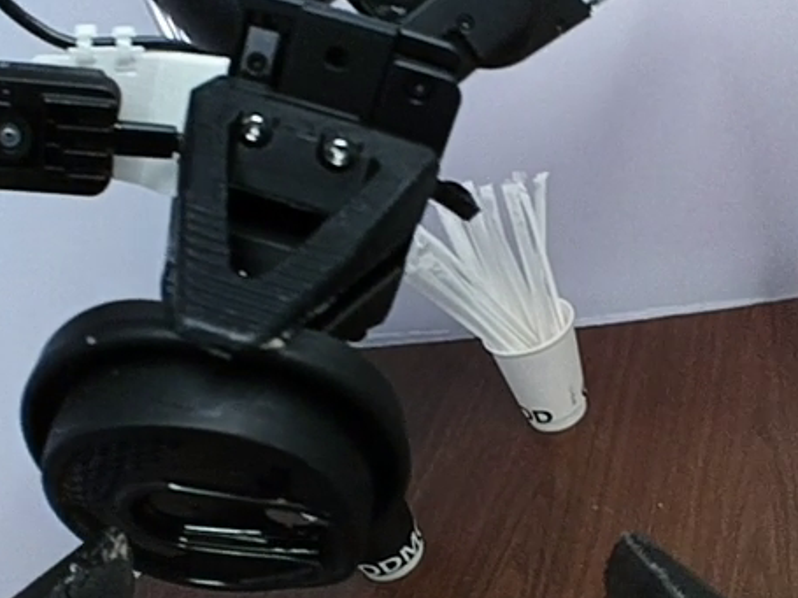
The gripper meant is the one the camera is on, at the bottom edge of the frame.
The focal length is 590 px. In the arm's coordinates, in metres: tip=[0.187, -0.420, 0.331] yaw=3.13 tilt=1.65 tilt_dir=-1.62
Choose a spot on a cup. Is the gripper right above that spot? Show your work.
Cup: pixel (546, 372)
Going straight down, the gripper lands: below the picture
Offset right in the picture: about 0.073 m
Offset up in the picture: about 0.376 m
Picture right, in the arm's axes = (cos(yaw), sin(yaw)) = (cos(3.13), sin(3.13)) = (-1.000, 0.012)
Picture up, in the arm's axes = (-sin(yaw), cos(yaw)) = (-0.012, -1.000)
Move = offset right * picture right + offset up * picture up = 0.073 * (-1.000, 0.012) + 0.376 * (-0.012, -1.000) = (-0.078, -0.375) m
Goal = tip + move = (0.187, -0.420) + (-0.078, -0.375) = (0.109, -0.795) m
Distance to move = sqrt((-0.078)^2 + (-0.375)^2) = 0.383 m
Lined up (within 0.02 m)? 0.383 >= 0.02, so no
